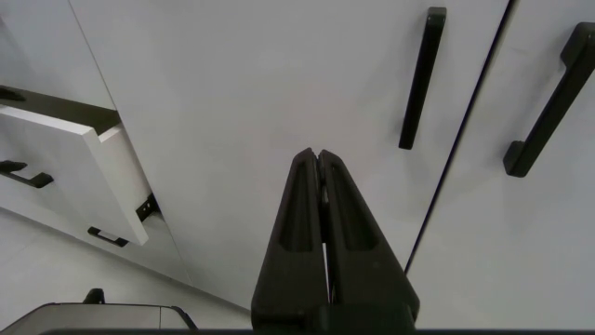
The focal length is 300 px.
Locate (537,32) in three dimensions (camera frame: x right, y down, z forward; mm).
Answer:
(149, -86, 185)

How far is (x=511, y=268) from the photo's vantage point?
1.003ft

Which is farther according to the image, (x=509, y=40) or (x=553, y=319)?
(x=553, y=319)

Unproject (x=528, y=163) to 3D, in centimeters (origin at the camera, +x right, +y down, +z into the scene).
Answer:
(16.5, -0.6, 21.5)

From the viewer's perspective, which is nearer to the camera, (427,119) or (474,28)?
(474,28)

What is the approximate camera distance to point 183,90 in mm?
323

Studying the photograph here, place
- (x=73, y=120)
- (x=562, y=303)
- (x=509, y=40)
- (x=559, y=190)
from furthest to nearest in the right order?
1. (x=73, y=120)
2. (x=562, y=303)
3. (x=559, y=190)
4. (x=509, y=40)

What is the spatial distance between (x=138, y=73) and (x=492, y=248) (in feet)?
1.366

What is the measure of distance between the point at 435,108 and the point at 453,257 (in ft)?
0.584

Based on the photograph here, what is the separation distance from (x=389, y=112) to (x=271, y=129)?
120 mm

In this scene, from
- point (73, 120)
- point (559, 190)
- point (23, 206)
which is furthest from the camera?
point (23, 206)

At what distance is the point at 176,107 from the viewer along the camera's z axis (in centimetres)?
34.3

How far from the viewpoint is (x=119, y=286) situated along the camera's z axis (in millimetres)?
775

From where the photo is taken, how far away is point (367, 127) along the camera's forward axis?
0.268 metres

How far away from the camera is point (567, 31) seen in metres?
0.180

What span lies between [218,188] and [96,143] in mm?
165

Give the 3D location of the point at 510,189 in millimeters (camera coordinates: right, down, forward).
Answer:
(180, 15, 254)

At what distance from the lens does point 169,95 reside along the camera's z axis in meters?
0.335

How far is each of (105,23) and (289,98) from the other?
0.210 meters

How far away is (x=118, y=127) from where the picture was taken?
15.82 inches

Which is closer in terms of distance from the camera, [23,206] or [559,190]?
[559,190]

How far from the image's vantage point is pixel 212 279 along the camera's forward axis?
1.973 feet

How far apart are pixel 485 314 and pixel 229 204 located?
0.350 metres
